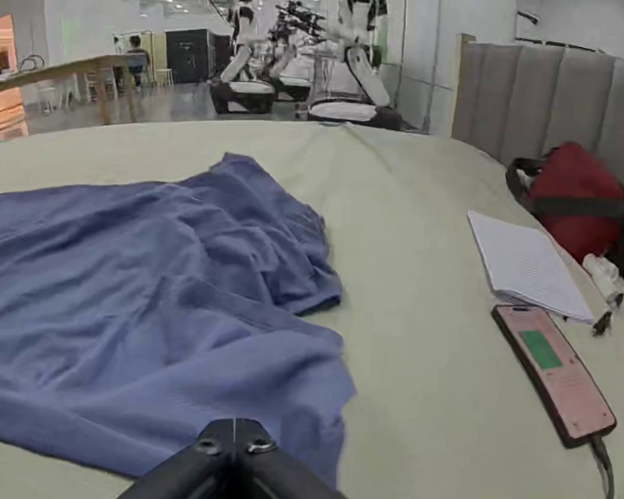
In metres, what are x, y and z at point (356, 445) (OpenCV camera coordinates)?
(0.034, 0.124, 0.198)

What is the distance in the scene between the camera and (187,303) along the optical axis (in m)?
0.256

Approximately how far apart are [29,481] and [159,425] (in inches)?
3.83

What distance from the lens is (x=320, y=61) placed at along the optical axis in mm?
3804

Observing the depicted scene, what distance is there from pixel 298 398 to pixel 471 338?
7.08 inches

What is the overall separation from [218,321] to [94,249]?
19.8 centimetres

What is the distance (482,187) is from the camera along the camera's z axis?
0.667 meters

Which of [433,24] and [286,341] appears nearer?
[286,341]

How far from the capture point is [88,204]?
41.8cm

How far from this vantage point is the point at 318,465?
7.06 inches

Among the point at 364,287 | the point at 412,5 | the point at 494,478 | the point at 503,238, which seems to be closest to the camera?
the point at 494,478

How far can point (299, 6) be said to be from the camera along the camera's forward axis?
6.568 ft

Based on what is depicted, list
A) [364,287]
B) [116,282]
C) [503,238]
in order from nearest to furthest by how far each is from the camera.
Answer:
[116,282] < [364,287] < [503,238]

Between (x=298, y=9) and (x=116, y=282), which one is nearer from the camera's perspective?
(x=116, y=282)

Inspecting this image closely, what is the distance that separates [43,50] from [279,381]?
306.91 inches

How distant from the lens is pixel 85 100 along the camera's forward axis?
5.123 meters

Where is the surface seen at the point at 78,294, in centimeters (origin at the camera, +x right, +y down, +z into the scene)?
(-21.6, 3.9, 26.5)

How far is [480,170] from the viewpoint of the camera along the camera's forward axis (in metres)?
0.773

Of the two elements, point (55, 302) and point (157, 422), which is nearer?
point (157, 422)

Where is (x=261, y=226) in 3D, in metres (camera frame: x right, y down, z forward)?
(-0.054, -0.025, 0.372)

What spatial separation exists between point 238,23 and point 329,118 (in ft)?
6.267

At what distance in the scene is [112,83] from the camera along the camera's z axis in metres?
5.127

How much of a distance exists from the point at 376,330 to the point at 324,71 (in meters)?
4.360
